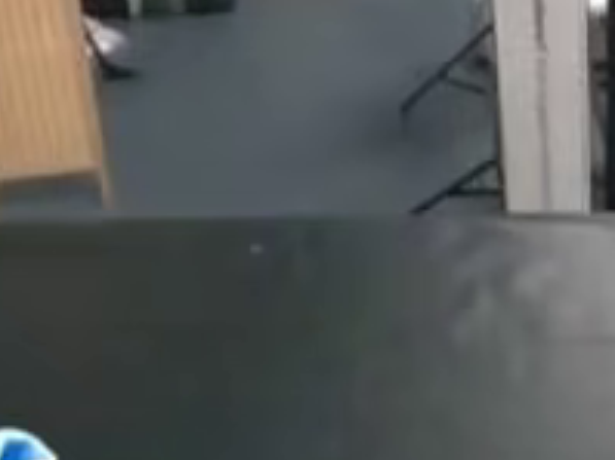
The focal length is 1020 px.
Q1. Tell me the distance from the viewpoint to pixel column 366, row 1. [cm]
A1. Close to 517.7 centimetres.

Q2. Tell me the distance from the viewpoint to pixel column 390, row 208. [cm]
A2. Close to 277.8 centimetres.

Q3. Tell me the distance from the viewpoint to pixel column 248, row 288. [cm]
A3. Close to 55.5 centimetres.

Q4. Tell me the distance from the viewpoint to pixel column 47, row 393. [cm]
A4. Close to 48.6 centimetres.

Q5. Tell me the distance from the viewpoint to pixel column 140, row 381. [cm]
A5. Close to 48.4 centimetres.

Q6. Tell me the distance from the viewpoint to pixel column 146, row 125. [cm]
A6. Close to 369.2 centimetres.

